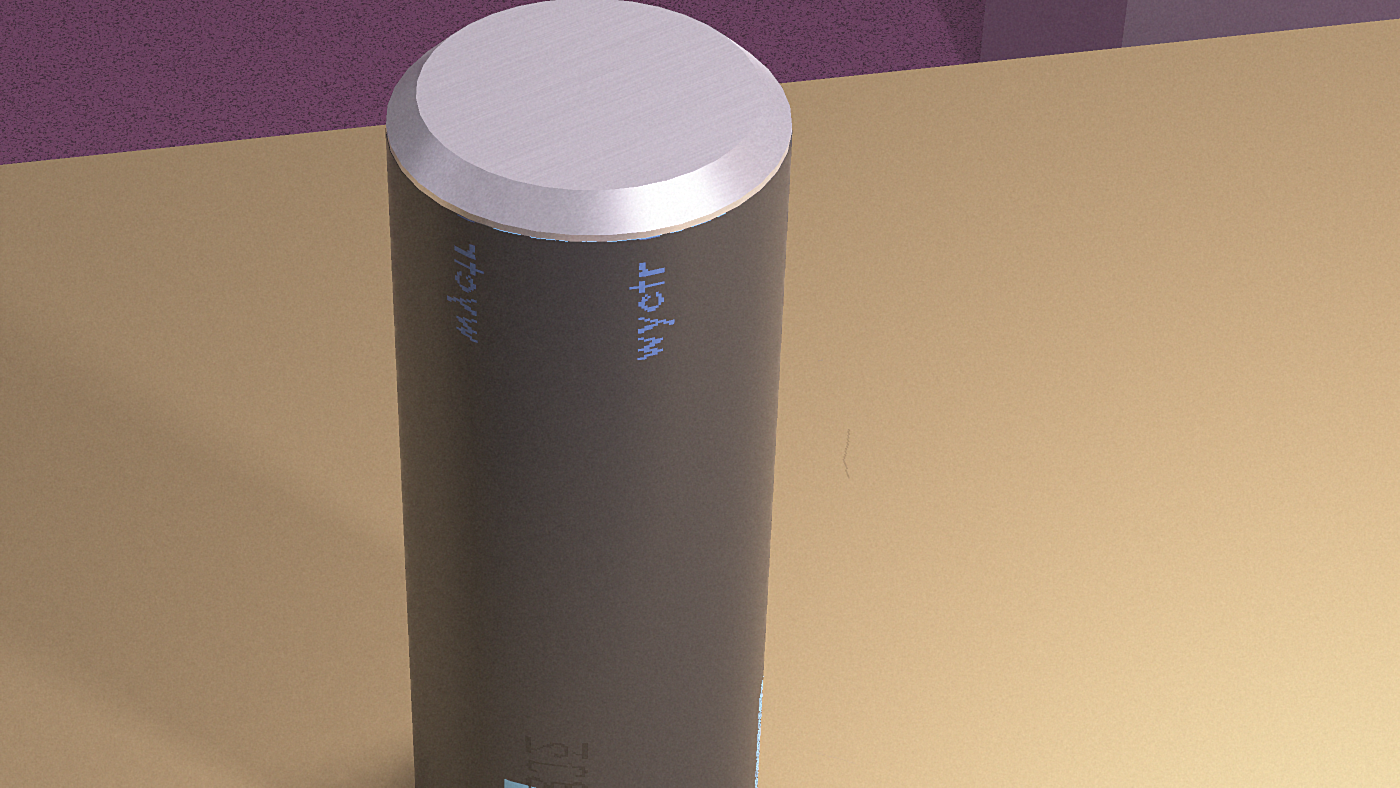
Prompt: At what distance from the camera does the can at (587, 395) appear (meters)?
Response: 0.403

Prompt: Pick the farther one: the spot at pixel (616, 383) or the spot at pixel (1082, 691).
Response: spot at pixel (1082, 691)

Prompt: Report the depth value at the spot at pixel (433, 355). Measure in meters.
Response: 0.410

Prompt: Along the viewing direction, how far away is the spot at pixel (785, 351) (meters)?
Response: 0.581

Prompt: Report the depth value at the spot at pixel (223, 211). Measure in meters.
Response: 0.610

